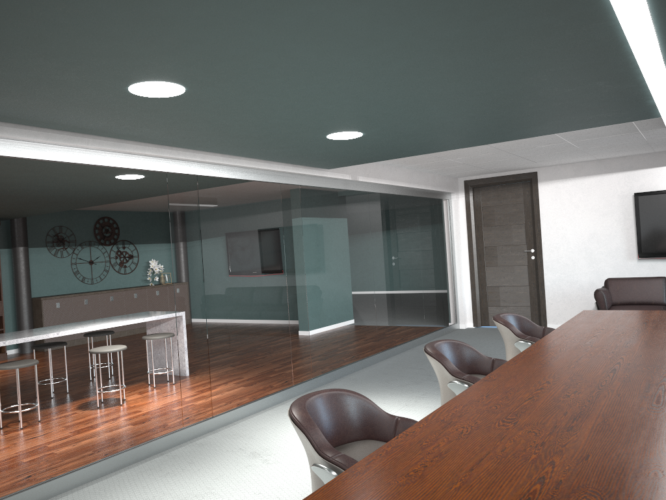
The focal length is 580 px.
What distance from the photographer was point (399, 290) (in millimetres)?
6886

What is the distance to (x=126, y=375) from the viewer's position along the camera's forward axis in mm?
6525

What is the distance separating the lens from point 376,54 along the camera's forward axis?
230cm

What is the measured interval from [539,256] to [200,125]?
19.1 feet

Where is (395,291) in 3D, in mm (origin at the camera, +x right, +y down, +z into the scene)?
(731, 494, 6787)

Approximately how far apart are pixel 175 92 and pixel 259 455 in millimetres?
2276

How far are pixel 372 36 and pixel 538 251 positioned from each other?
6.39 m

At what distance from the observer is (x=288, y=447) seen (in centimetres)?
376

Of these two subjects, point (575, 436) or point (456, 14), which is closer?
point (575, 436)

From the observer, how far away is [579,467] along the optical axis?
1386 millimetres

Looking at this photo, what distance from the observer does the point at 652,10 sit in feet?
6.67

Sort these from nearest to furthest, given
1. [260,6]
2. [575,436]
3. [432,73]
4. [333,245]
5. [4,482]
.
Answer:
[575,436] < [260,6] < [432,73] < [4,482] < [333,245]

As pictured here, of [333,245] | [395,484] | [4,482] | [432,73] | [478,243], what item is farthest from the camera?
[478,243]

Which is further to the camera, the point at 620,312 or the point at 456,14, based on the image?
the point at 620,312

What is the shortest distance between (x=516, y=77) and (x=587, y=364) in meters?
1.36

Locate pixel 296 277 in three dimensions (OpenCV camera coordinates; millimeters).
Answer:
(-331, 243, 5195)

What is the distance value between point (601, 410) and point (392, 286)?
4929 mm

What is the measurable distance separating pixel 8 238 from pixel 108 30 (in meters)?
8.15

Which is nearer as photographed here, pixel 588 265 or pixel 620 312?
pixel 620 312

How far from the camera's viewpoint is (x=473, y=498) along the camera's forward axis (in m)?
1.25

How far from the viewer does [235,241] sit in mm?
4556

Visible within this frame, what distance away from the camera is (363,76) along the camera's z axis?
2.59 meters

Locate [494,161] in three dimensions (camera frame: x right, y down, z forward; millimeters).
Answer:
(1942, -1059, 6929)
